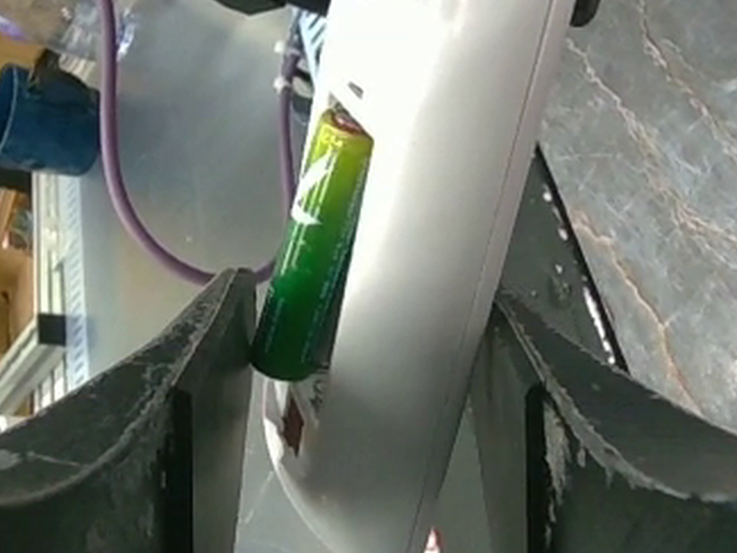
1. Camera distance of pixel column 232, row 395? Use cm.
12.2 cm
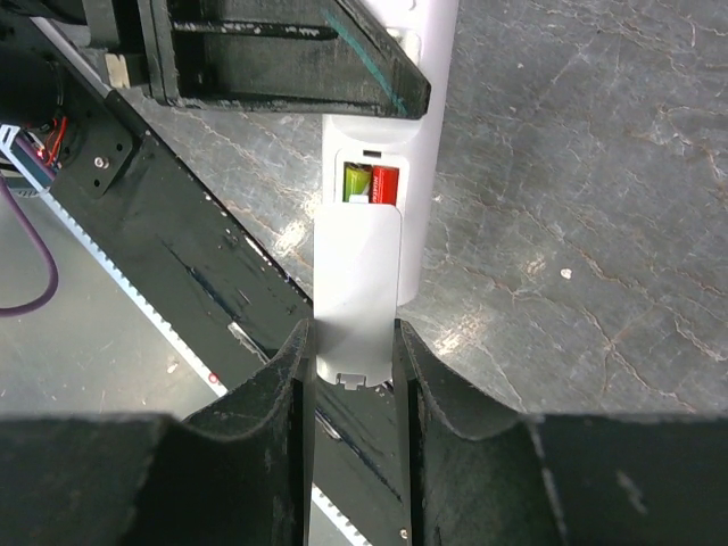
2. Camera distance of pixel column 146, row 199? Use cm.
37.4 cm
